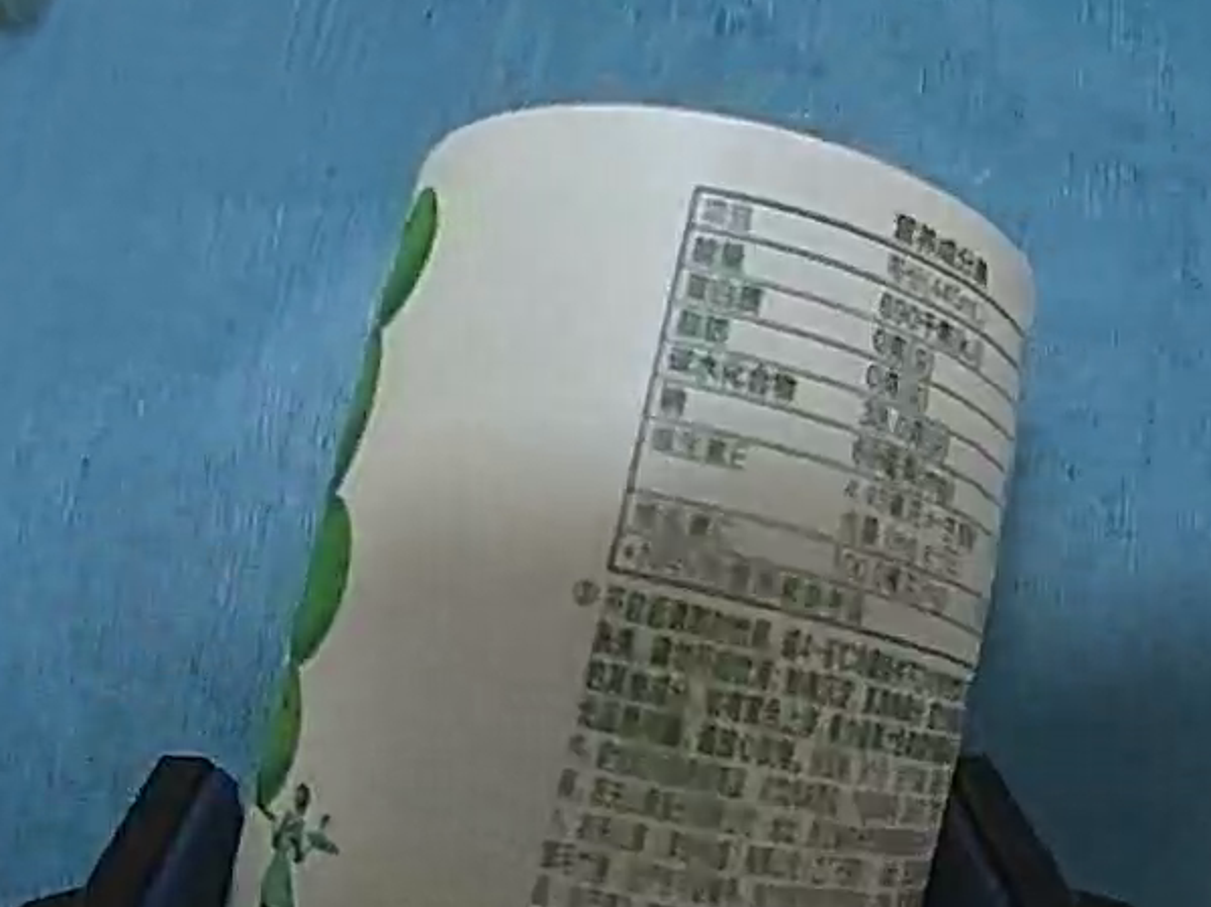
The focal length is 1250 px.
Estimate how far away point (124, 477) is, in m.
0.16
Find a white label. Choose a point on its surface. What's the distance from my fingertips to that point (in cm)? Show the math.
Where the fingertips would meet: pixel (582, 808), depth ≈ 12.9 cm
White label: pixel (645, 609), depth ≈ 8.4 cm
Forward = object depth - fingertip depth = 8.4 - 12.9 = -4.5 cm
Right of the fingertips ≈ 0.4 cm
Down from the fingertips ≈ -2.7 cm
Total distance = √(forward² + right² + down²) = √((-4.5)² + 0.4² + (-2.7)²) = 5.3 cm
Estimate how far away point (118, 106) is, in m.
0.17
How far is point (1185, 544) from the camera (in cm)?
13.8
